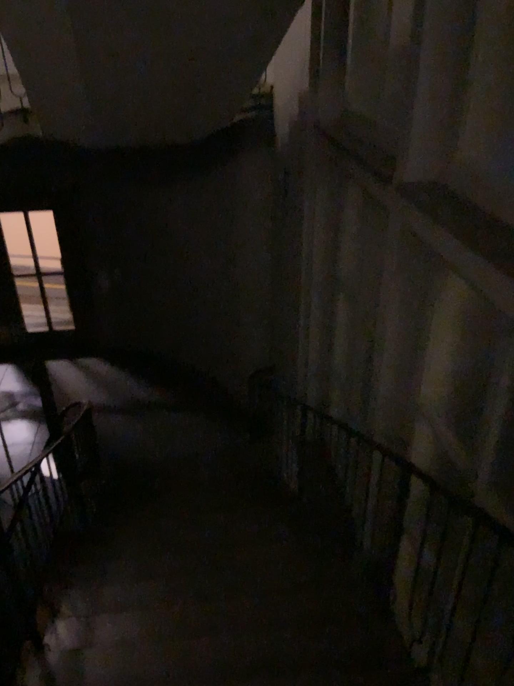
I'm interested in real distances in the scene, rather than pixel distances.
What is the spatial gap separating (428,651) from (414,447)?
113cm

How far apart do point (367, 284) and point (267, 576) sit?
194cm

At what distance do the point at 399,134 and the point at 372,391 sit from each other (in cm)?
175

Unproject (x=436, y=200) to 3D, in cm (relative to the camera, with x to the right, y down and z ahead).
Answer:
(76, -57, 242)

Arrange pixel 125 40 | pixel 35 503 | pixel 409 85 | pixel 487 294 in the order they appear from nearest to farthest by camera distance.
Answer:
pixel 487 294, pixel 409 85, pixel 35 503, pixel 125 40

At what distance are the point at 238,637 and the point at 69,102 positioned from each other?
10.5 feet

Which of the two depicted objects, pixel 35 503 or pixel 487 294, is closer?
pixel 487 294

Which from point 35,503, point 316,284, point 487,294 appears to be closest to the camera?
point 487,294

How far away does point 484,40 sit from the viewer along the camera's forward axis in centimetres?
228

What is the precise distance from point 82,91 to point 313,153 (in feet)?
5.45

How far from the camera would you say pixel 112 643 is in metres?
2.59

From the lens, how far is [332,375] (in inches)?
179

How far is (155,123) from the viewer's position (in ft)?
13.6

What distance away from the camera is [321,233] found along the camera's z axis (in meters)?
4.45

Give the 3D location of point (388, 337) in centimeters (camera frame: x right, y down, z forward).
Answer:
(70, 1, 302)

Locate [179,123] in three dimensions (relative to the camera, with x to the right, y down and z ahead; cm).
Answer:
(-56, -155, 419)

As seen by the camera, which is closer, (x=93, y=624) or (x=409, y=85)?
(x=409, y=85)

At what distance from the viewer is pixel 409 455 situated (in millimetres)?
3207

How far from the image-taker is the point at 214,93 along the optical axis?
3.73 meters

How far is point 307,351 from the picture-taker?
494cm

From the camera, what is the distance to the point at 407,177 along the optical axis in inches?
102

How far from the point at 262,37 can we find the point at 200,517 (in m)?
3.16

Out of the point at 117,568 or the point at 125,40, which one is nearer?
the point at 125,40
